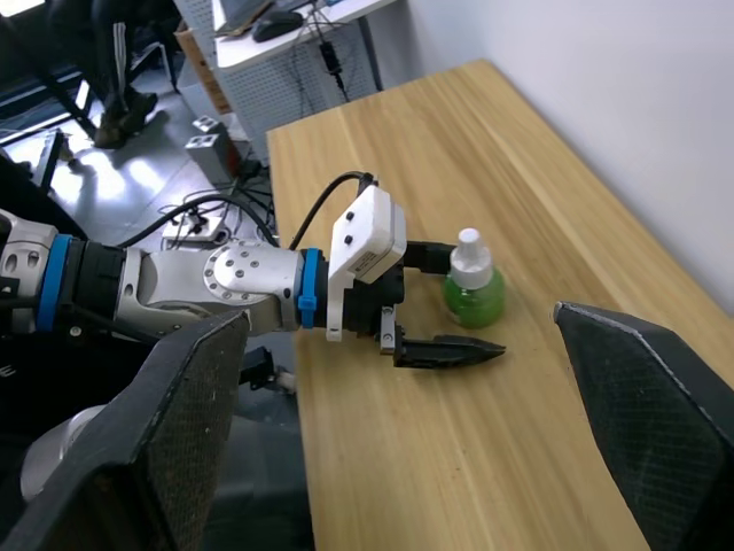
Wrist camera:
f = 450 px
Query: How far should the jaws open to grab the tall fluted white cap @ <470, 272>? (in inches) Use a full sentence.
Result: The span of the tall fluted white cap @ <470, 272> from edge to edge is 1.1 in.
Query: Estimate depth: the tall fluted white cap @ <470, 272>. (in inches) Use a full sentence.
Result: The distance from the camera to the tall fluted white cap @ <470, 272> is 12.0 in.
